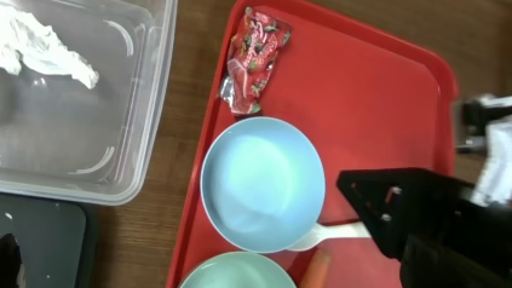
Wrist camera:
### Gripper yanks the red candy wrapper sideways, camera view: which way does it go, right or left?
left

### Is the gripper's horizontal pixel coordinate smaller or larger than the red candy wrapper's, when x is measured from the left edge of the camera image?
smaller

